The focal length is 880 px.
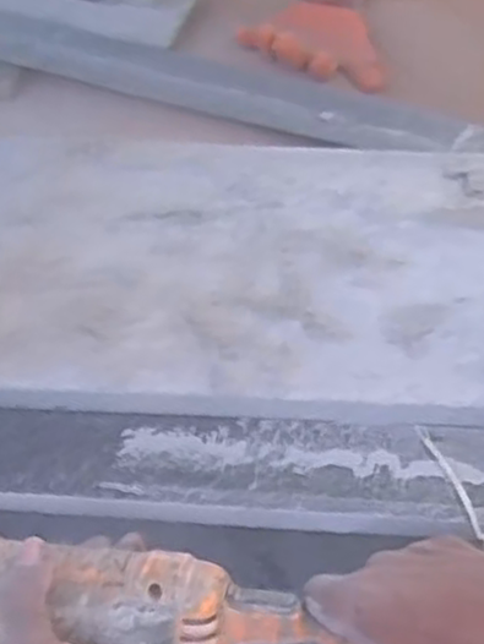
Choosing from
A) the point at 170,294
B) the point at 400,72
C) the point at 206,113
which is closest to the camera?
the point at 170,294

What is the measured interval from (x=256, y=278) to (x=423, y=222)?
0.13m

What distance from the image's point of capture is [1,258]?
0.58 m

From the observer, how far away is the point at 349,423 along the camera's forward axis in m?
0.52

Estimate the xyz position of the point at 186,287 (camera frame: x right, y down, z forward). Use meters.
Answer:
(-0.035, -0.022, 0.569)

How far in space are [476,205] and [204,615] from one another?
1.147ft

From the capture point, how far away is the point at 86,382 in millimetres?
514

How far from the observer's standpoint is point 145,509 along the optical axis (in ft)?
1.60

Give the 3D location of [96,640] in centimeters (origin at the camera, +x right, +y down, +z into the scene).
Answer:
(-7.3, 16.0, 43.6)

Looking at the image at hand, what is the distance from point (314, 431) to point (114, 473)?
11.9 cm

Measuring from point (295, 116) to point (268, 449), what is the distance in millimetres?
368

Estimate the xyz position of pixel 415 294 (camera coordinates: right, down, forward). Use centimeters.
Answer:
(11.3, -1.8, 56.8)

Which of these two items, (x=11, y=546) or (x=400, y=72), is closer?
(x=11, y=546)

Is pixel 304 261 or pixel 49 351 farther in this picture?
pixel 304 261

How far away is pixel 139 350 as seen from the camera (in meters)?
0.53

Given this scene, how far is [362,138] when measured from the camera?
0.76m

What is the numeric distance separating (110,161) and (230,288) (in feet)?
0.53

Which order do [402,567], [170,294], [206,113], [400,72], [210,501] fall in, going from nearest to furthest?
[402,567] → [210,501] → [170,294] → [206,113] → [400,72]

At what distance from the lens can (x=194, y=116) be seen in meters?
0.77

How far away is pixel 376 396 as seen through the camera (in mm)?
514

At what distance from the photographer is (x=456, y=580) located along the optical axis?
40.8cm

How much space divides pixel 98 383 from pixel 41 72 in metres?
0.37

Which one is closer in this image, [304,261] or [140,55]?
[304,261]
